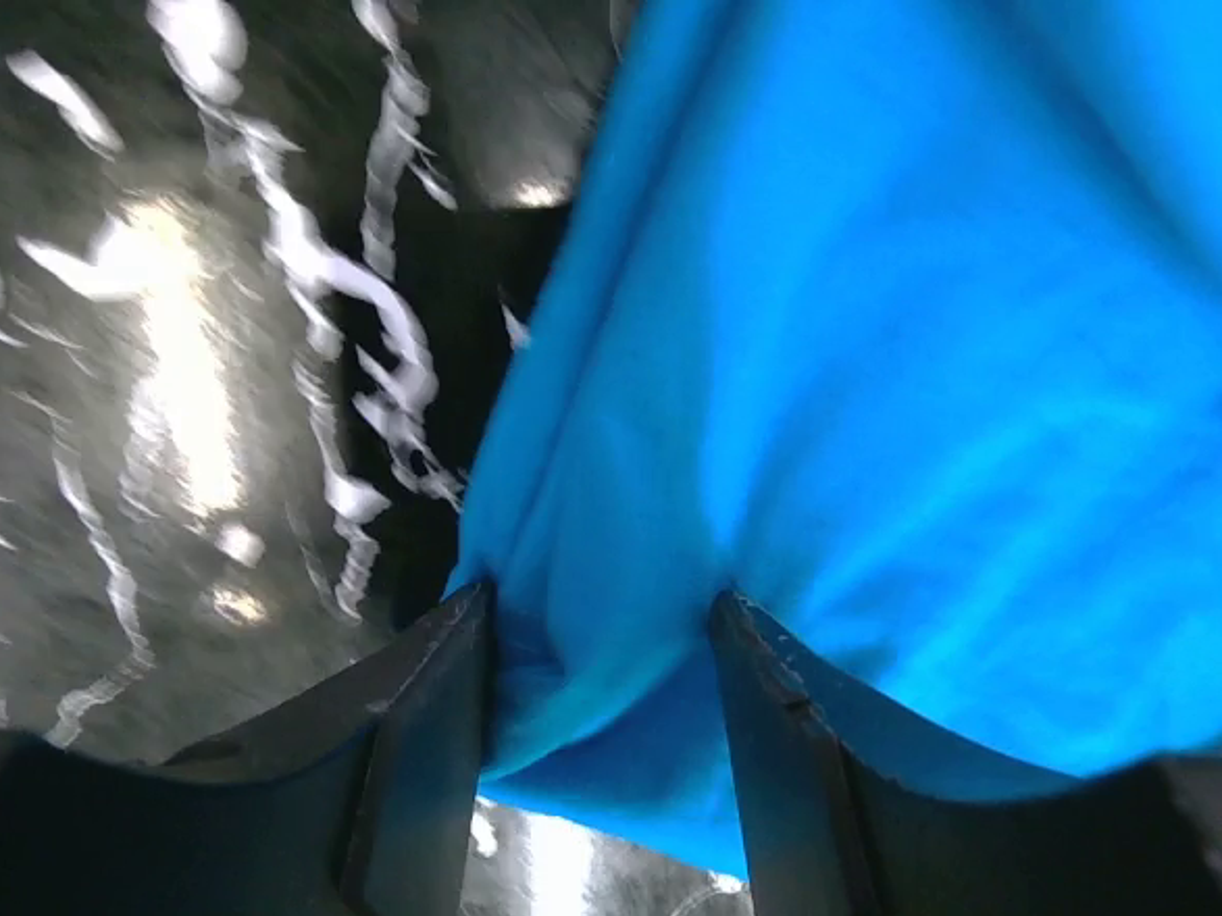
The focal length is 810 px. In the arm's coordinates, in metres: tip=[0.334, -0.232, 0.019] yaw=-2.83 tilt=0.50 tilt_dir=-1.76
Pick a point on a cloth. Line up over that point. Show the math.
Cloth: pixel (902, 359)
Going straight down, the gripper lands at: (606, 612)
Error right in the picture ≈ 0.052 m
Error up in the picture ≈ 0.045 m
Picture right, in the arm's axes = (cos(yaw), sin(yaw)) = (cos(-2.83), sin(-2.83)) = (-0.952, -0.307)
Picture up, in the arm's axes = (-sin(yaw), cos(yaw)) = (0.307, -0.952)
Move = error right × picture right + error up × picture up = 0.052 × (-0.952, -0.307) + 0.045 × (0.307, -0.952) = (-0.036, -0.059) m
Goal = tip + move = (0.334, -0.232) + (-0.036, -0.059) = (0.298, -0.291) m
Length of the move = √((-0.036)² + (-0.059)²) = 0.069 m
Lined up before the move (within 0.02 m)? 0.069 ≥ 0.02, so no
